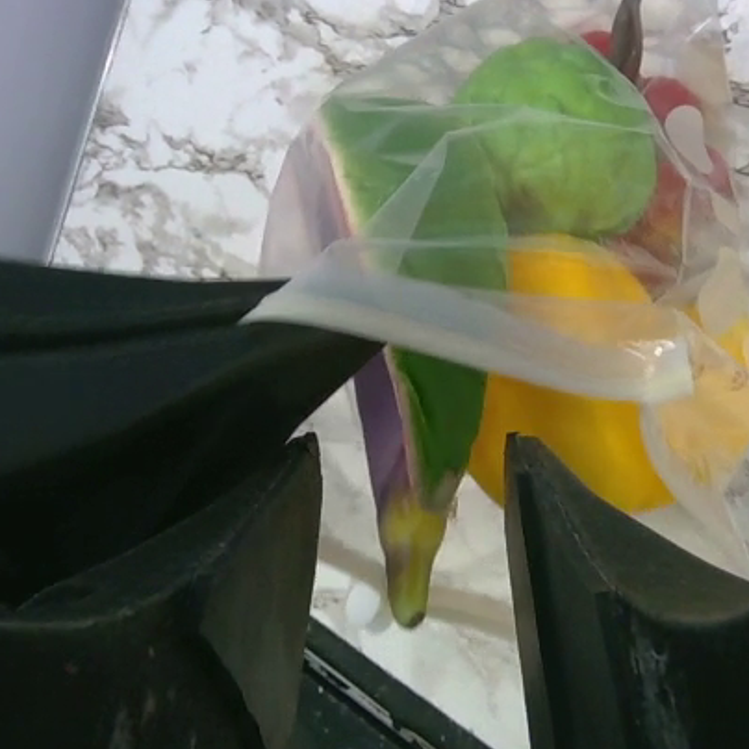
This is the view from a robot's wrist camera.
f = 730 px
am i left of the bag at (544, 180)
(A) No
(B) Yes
B
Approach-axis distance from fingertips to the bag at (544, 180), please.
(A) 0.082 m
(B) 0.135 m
A
